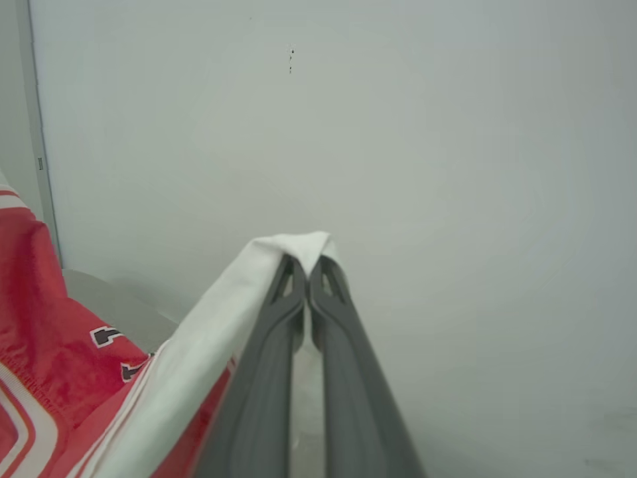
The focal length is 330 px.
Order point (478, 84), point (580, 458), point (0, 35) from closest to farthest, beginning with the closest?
1. point (478, 84)
2. point (580, 458)
3. point (0, 35)

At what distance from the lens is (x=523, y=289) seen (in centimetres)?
49.5

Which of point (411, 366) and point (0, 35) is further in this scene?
point (0, 35)

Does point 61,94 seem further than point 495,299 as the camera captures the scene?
Yes

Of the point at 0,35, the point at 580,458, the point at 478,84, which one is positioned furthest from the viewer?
the point at 0,35

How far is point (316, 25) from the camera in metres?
0.51

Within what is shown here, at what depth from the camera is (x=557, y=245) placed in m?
0.46

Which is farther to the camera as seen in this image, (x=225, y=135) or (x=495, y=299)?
(x=225, y=135)

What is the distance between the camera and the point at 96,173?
83.6 cm

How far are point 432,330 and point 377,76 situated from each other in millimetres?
430

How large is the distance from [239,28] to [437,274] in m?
0.55

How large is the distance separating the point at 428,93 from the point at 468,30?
90mm

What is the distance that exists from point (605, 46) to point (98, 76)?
0.95 metres

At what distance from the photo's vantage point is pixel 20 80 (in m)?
0.83

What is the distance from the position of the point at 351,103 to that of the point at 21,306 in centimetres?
48.6

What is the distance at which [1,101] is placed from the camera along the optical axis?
80.7 centimetres

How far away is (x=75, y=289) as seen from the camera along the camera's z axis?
68.2 centimetres

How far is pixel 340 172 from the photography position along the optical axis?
1.841 ft

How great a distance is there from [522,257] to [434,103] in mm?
260

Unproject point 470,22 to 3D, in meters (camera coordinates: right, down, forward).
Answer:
(0.205, -0.292, 0.431)

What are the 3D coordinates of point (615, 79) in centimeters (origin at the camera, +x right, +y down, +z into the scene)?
(36.2, -19.4, 38.8)

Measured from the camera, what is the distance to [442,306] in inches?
21.77

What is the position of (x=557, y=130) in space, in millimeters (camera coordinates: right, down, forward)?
(314, -143, 427)
